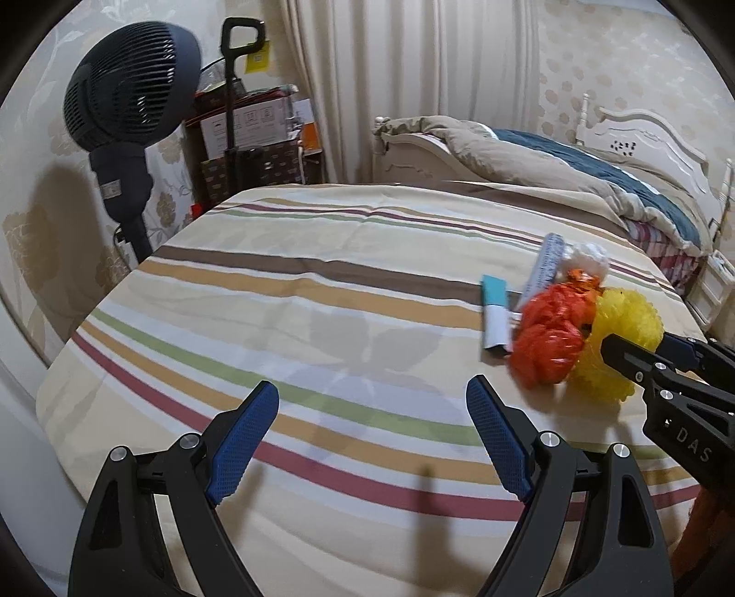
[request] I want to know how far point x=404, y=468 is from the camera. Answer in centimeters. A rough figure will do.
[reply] 13 cm
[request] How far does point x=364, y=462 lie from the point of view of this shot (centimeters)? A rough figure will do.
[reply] 13 cm
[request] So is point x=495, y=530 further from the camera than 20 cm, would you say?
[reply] no
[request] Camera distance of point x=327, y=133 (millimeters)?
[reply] 1620 mm
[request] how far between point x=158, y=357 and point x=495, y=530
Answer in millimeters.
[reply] 259 mm
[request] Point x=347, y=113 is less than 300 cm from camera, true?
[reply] yes
